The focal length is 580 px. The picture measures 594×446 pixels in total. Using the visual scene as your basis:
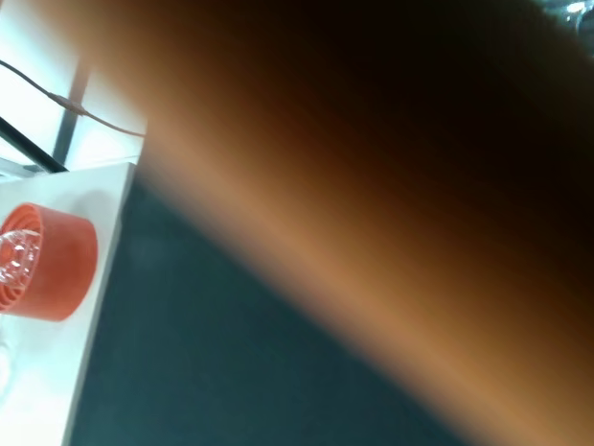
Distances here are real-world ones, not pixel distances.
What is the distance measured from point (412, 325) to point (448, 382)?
0.032 m

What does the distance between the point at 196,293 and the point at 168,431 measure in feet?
0.286

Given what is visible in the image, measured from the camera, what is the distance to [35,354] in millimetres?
503

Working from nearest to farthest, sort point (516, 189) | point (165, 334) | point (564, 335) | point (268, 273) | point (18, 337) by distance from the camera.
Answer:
1. point (564, 335)
2. point (516, 189)
3. point (268, 273)
4. point (165, 334)
5. point (18, 337)

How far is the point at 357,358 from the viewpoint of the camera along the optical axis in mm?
297

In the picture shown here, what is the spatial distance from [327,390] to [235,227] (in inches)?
5.08

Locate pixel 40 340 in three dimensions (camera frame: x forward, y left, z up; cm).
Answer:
(50.6, 21.8, -10.0)

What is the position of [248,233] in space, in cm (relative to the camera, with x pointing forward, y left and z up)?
(37.4, 3.1, -0.7)

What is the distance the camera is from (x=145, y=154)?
47.9 centimetres

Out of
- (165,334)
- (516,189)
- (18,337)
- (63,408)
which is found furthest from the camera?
(18,337)

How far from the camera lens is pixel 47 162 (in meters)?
0.649

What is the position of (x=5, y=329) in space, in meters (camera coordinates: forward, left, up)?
(0.551, 0.270, -0.099)

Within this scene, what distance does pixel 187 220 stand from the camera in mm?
419

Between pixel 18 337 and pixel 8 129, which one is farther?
pixel 8 129

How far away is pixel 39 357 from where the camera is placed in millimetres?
499

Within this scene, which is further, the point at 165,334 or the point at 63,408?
the point at 63,408

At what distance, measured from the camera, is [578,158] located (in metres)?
0.253

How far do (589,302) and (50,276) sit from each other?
389 mm

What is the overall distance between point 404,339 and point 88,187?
1.173 feet

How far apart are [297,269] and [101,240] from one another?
0.744 ft

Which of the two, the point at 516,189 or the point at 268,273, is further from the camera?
the point at 268,273

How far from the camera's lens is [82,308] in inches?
18.91

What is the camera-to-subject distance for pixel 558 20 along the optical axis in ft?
0.905
